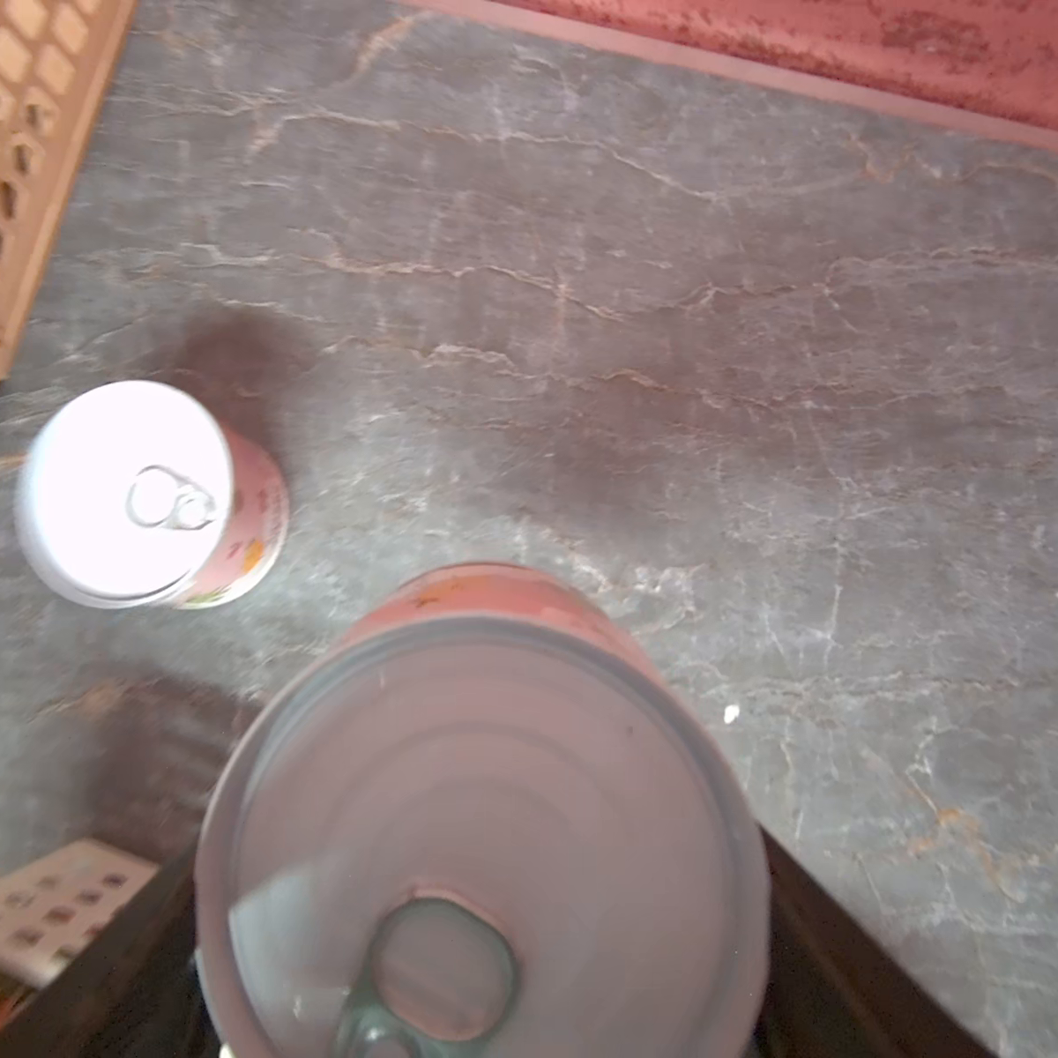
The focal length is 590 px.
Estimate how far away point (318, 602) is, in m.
0.26
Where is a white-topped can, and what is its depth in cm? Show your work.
Location: (152, 516)
Edges: (152, 382), (152, 604)
Size in the image = 604 - 382 = 222 px
Real size ≈ 7.4 cm
Depth = focal length · real size / size in the image = 590 · 7.4 / 222 = 19.7 cm
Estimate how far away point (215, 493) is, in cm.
21.0
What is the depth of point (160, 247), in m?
0.29
